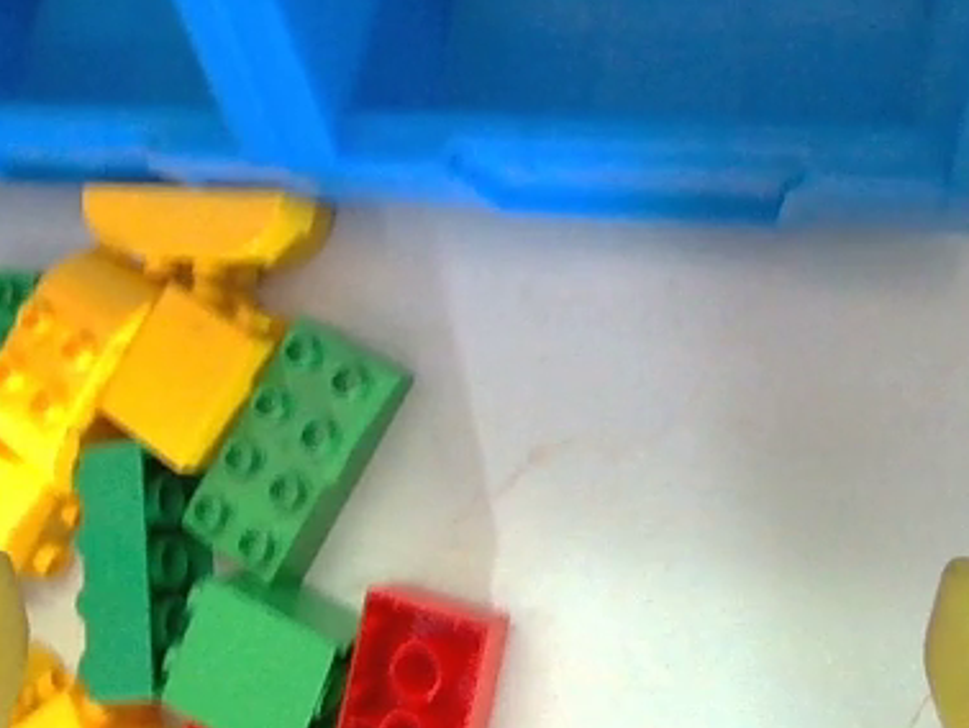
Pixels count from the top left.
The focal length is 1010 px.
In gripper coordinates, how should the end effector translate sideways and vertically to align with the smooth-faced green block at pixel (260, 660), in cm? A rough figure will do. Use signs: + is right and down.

[-5, 12]

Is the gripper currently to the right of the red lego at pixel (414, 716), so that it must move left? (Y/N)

Y.

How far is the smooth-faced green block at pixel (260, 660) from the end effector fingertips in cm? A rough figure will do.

17

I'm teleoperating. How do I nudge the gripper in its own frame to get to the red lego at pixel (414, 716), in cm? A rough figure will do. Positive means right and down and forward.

[-1, 13, 9]

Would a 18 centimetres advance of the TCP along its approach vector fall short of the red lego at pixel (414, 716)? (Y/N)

N.

